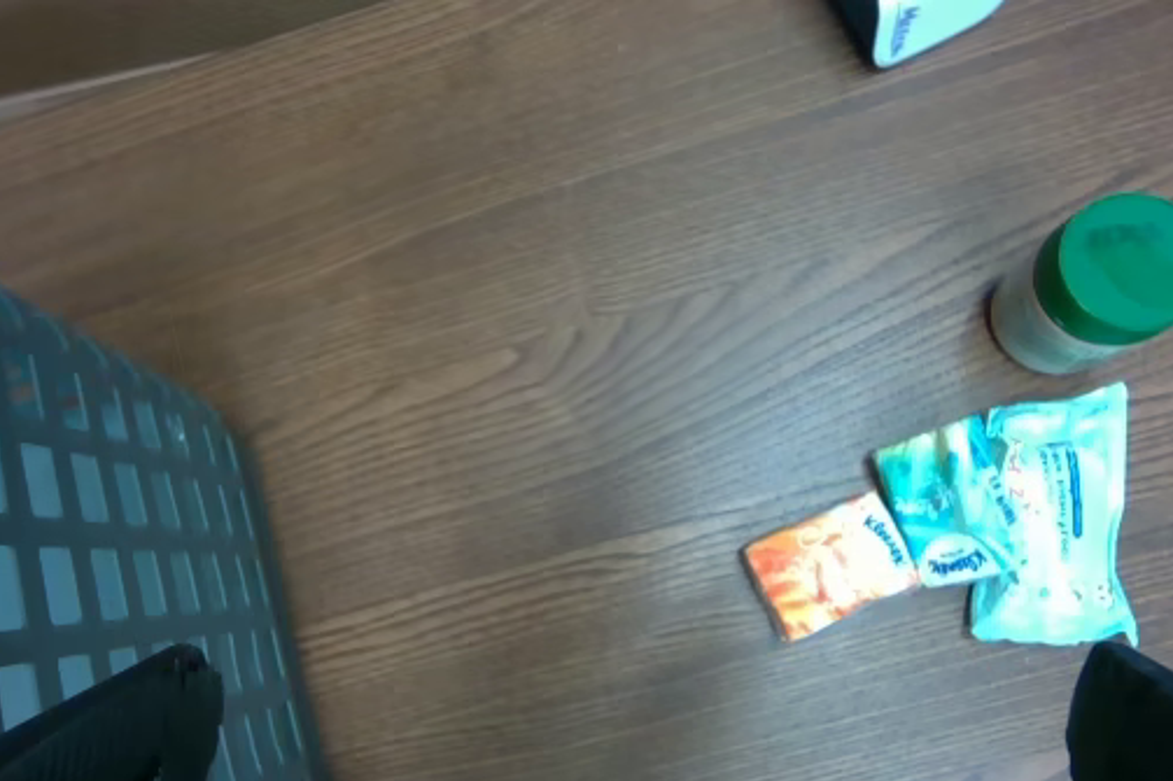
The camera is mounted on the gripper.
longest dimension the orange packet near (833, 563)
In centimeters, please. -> 7
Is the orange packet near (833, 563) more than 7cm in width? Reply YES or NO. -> NO
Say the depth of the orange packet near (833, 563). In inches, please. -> 15
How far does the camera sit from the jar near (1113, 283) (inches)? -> 13
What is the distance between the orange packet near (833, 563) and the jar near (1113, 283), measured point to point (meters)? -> 0.18
